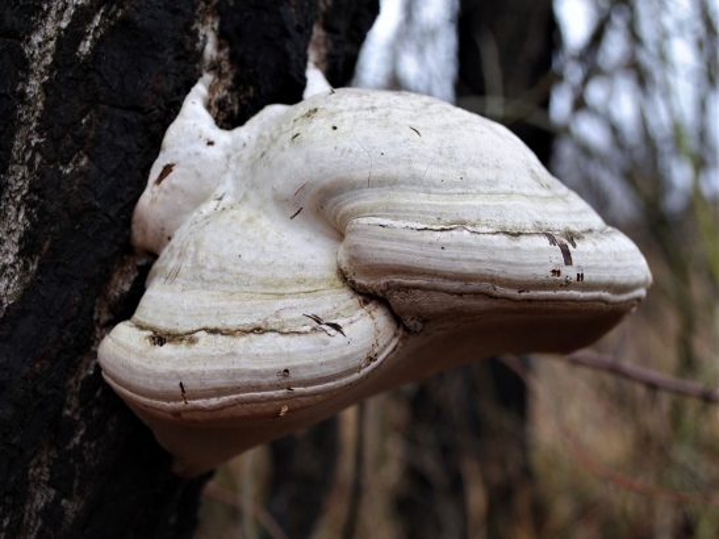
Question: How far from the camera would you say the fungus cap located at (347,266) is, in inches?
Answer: It's roughly 13.0 in from the lens.

